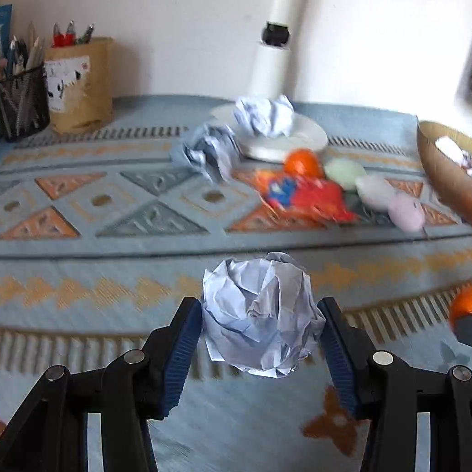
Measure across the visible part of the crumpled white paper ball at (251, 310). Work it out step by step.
Real size ≈ 4.8 cm
Opposite edges: (200, 301), (325, 325)
Size in pixels = √((325 - 200)² + (325 - 301)²) = 127 px
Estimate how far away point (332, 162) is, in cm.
26.1
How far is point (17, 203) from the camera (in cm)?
18.7
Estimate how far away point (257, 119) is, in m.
0.278
